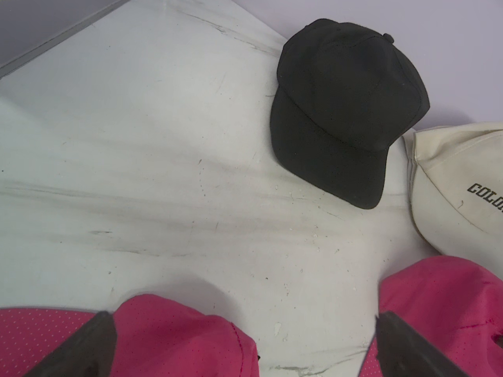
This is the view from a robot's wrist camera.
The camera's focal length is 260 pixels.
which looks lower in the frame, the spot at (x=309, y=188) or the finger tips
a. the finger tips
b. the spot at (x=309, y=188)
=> a
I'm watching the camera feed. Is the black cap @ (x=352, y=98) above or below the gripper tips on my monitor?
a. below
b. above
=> b
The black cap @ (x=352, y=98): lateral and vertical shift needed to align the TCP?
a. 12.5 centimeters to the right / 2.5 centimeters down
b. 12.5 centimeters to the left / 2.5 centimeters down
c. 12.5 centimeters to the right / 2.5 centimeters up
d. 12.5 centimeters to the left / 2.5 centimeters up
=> c
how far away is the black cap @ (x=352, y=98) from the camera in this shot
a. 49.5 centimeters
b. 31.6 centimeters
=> b
